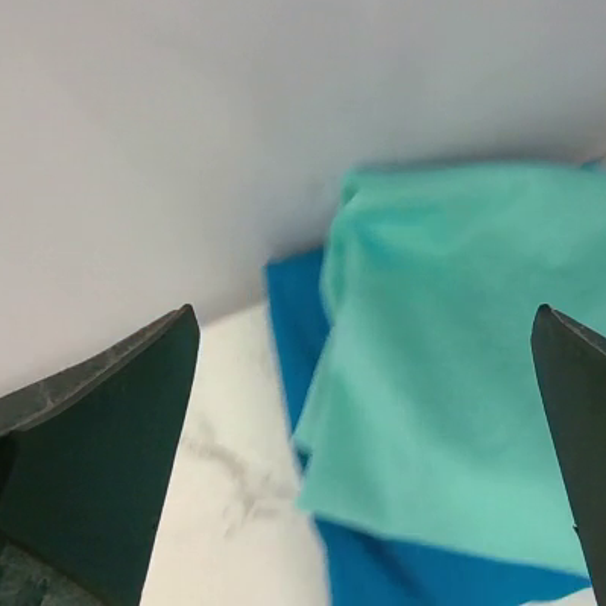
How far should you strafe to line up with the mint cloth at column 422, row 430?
Roughly 2.6 cm to the right.
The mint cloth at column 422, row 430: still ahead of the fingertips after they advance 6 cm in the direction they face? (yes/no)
No.
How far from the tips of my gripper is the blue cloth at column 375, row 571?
My estimate: 19.8 cm.
